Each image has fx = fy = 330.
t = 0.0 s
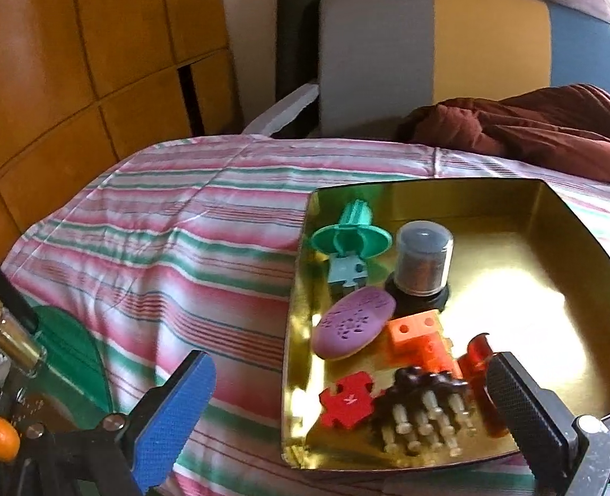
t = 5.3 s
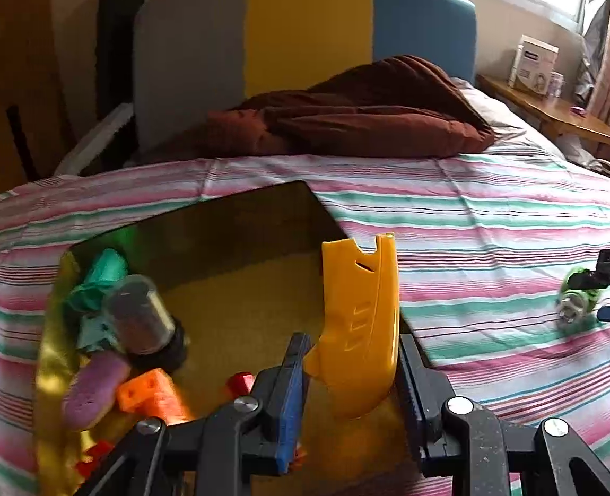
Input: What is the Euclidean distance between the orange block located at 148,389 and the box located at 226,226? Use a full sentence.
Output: The box located at 226,226 lies at a distance from the orange block located at 148,389 of about 7.5 inches.
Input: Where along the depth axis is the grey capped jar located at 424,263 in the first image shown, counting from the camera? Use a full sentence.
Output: The distance from the camera to the grey capped jar located at 424,263 in the first image shown is 8.8 inches.
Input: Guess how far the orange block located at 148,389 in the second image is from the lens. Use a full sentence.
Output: The z-distance from the camera to the orange block located at 148,389 in the second image is 7.7 inches.
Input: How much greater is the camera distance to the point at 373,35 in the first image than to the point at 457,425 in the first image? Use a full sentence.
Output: The point at 373,35 in the first image is farther from the camera than the point at 457,425 in the first image by 27.7 inches.
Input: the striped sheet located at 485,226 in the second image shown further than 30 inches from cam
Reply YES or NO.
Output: NO
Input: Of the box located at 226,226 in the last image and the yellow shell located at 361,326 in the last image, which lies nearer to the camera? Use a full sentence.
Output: Between the box located at 226,226 in the last image and the yellow shell located at 361,326 in the last image, the one more in the foreground is the yellow shell.
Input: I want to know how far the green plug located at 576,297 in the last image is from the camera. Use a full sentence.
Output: The distance from the camera to the green plug located at 576,297 in the last image is 9.8 inches.
